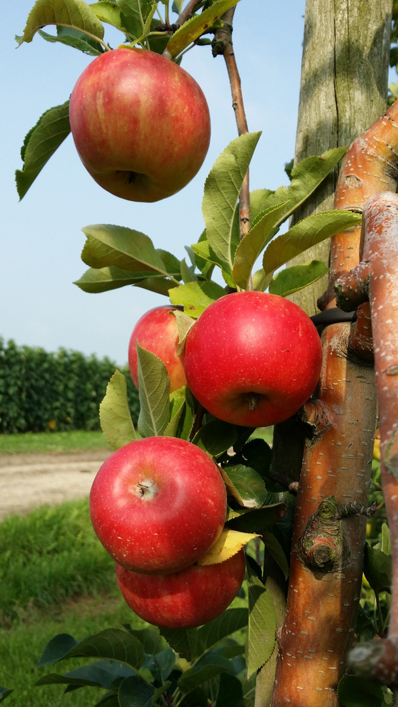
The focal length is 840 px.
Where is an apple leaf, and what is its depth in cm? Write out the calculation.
Location: (226, 196)
Edges: (224, 268), (240, 135)
Span in pixels = √((240 − 224)² + (268 − 135)²) = 134 px
True span ≈ 7.5 cm
Distance from the camera = focal length × true span ÷ span in pixels = 840 × 7.5 ÷ 134 = 47.0 cm
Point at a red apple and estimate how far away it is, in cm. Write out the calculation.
Location: (139, 124)
Edges: (107, 52), (169, 196)
Span in pixels = √((169 − 107)² + (196 − 52)²) = 157 px
True span ≈ 8.6 cm
Distance from the camera = focal length × true span ÷ span in pixels = 840 × 8.6 ÷ 157 = 46.0 cm
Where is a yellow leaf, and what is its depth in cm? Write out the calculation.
Location: (226, 546)
Edges: (198, 564), (254, 533)
Span in pixels = √((254 − 198)² + (564 − 533)²) = 64 px
True span ≈ 3.2 cm
Distance from the camera = focal length × true span ÷ span in pixels = 840 × 3.2 ÷ 64 = 42.0 cm
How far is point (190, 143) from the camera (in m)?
0.47
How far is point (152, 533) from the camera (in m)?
0.39
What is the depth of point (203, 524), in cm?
39.5
